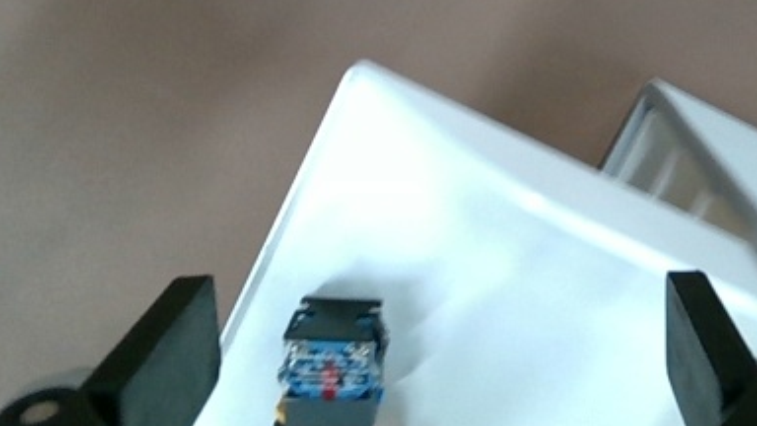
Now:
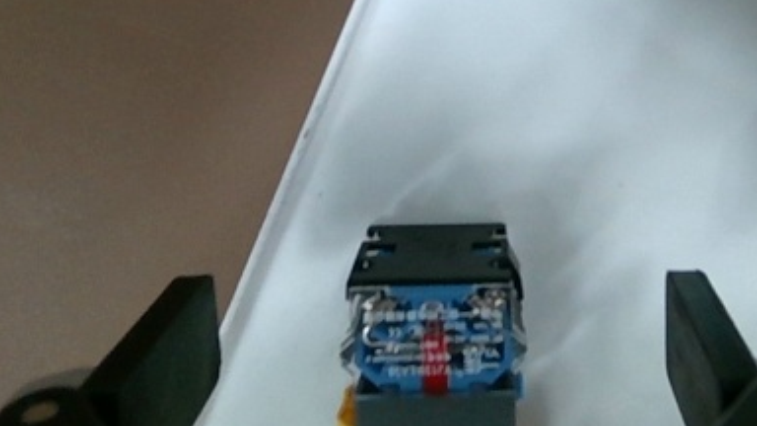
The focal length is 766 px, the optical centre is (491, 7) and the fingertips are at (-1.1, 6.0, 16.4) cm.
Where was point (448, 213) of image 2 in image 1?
[348, 293]
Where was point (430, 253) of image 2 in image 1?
[332, 320]
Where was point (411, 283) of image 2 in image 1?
[318, 339]
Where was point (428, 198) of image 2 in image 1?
[338, 282]
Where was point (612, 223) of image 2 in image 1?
[445, 304]
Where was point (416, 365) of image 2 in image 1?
[318, 384]
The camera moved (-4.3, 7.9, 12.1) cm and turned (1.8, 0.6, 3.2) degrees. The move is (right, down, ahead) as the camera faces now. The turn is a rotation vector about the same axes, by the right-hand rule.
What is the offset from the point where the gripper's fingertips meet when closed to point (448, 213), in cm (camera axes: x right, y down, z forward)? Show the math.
Same point in image 1: (348, 293)
Lens distortion: small
With the camera's turn undone = (348, 293) rotated by (-1.8, -0.6, -3.2) degrees = (355, 329)
Disparity in y = 329 − 213 = 116 px
Pixels from centre = 329 − 7 = 322 px
Depth = (focal length × move down − pixels from centre × move ahead) / disparity = (766 × 7.9 − 322 × 12.1) / 116 = (6051.4 − 3896.2) / 116 = 2155.2 / 116 = 18.6 cm
Right of the camera = (x − centre x) × depth / focal length = (448 − 491) × 18.6 / 766 = -1.0 cm
Down from the camera = (y − centre y) × depth / focal length = (213 − 7) × 18.6 / 766 = 5.0 cm
From the fingertips = (right, down, depth) − fingertips = (-1.0, 5.0, 18.6) − (-1.1, 6.0, 16.4) = (0.1, -1.0, 2.2) cm
Between the fingers? no
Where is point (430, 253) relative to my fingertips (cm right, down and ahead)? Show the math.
Same point in image 1: (332, 320)
Lens distortion: small
With the camera's turn undone = (332, 320) rotated by (-1.8, -0.6, -3.2) degrees = (340, 358)
Disparity in y = 358 − 253 = 105 px
Pixels from centre = 358 − 7 = 351 px
Depth = (focal length × move down − pixels from centre × move ahead) / disparity = (766 × 7.9 − 351 × 12.1) / 105 = (6051.4 − 4247.1) / 105 = 1804.3 / 105 = 17.2 cm
Right of the camera = (x − centre x) × depth / focal length = (430 − 491) × 17.2 / 766 = -1.4 cm
Down from the camera = (y − centre y) × depth / focal length = (253 − 7) × 17.2 / 766 = 5.5 cm
From the fingertips = (right, down, depth) − fingertips = (-1.4, 5.5, 17.2) − (-1.1, 6.0, 16.4) = (-0.3, -0.5, 0.8) cm
Between the fingers? maybe
